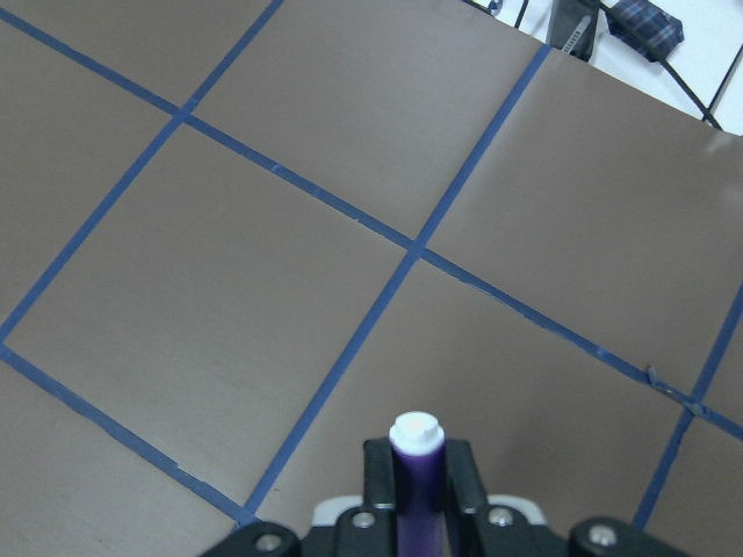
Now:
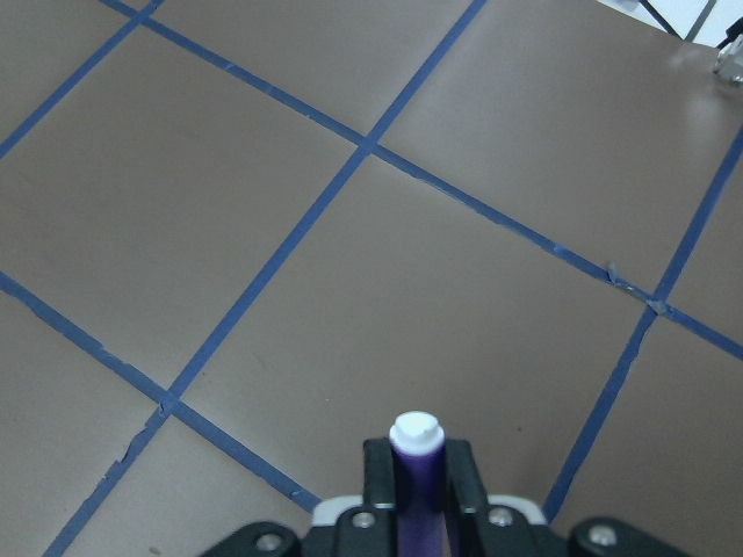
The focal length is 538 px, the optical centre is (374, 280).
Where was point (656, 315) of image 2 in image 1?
[693, 416]
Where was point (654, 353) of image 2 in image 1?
[691, 454]
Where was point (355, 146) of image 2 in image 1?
[404, 251]
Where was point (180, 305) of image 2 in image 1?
[248, 421]
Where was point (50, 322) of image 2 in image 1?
[125, 442]
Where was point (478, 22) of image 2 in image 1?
[516, 115]
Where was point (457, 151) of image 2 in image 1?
[502, 254]
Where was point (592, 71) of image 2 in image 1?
[627, 165]
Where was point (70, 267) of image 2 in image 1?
[138, 385]
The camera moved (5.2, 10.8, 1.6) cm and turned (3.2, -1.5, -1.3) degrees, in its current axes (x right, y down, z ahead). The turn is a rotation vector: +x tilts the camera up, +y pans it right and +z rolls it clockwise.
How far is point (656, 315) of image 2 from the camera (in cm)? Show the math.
In image 1: (693, 416)
Lens distortion: small
Without the rotation = (693, 416) rotated by (-3.2, 1.5, 1.3) degrees = (714, 459)
Shift in y = 459 − 315 = 144 px
Pixels from centre = 459 − 280 = 179 px
Depth = (focal length × move down − pixels from centre × move ahead) ÷ shift = (538 × 10.8 − 179 × 1.6) ÷ 144 = (5810.4 − 286.4) ÷ 144 = 5524 ÷ 144 = 38.4 cm
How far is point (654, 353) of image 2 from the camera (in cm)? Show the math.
In image 1: (691, 454)
Lens distortion: small
Without the rotation = (691, 454) rotated by (-3.2, 1.5, 1.3) degrees = (713, 499)
Shift in y = 499 − 353 = 146 px
Pixels from centre = 499 − 280 = 219 px
Depth = (focal length × move down − pixels from centre × move ahead) ÷ shift = (538 × 10.8 − 219 × 1.6) ÷ 146 = (5810.4 − 350.4) ÷ 146 = 5460 ÷ 146 = 37.4 cm
